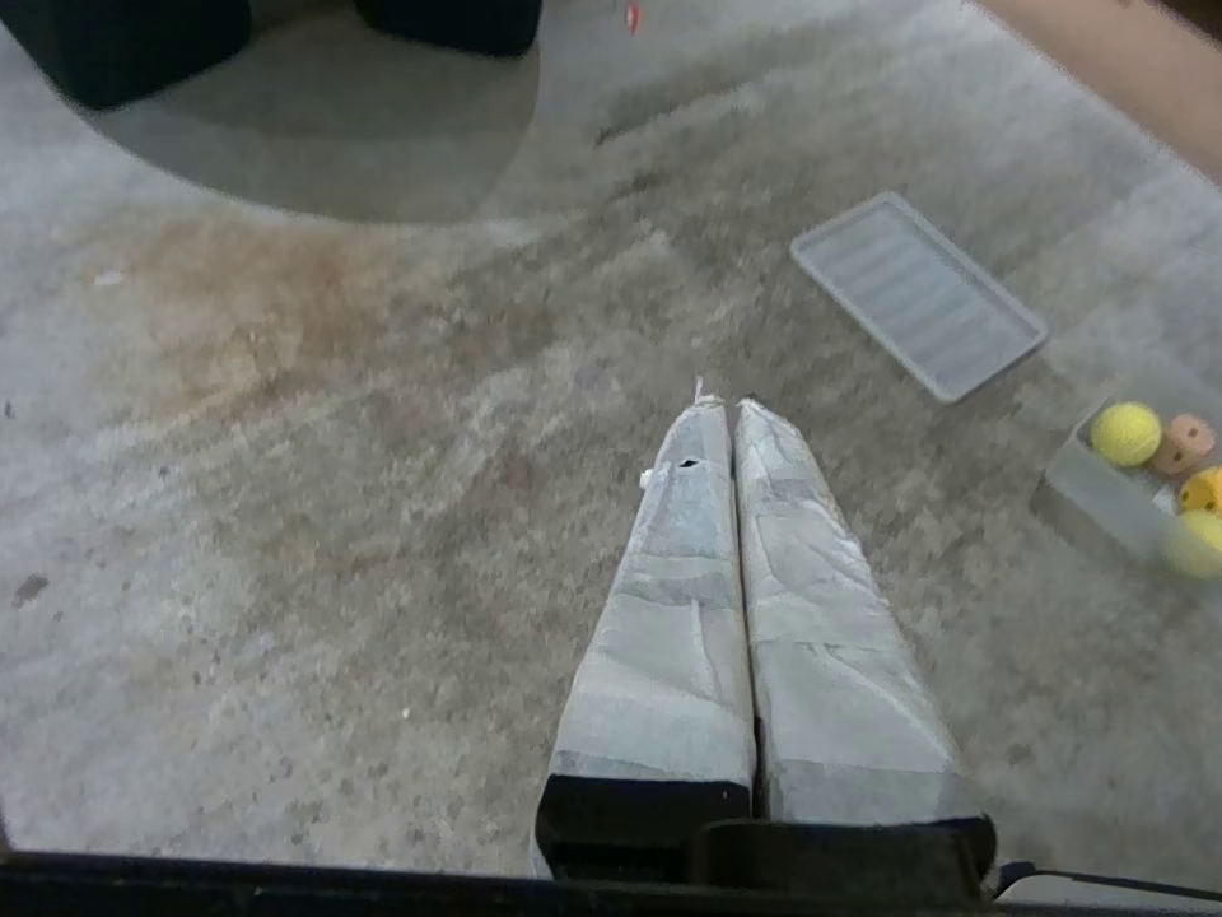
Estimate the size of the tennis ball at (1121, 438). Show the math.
Physical size ≈ 6.5 cm
Edges: (1102, 458), (1150, 410)
Apparent size = sqrt((1150 - 1102)^2 + (458 - 410)^2) = 68 px
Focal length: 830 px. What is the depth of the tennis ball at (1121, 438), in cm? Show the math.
Distance = focal length * physical size / apparent size = 830 * 6.5 / 68 = 79.3 cm
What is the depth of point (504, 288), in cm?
89.0
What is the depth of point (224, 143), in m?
0.954
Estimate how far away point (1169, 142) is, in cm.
116.3
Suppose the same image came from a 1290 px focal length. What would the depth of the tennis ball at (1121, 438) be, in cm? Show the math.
Distance = focal length * physical size / apparent size = 1290 * 6.5 / 68 = 123.3 cm
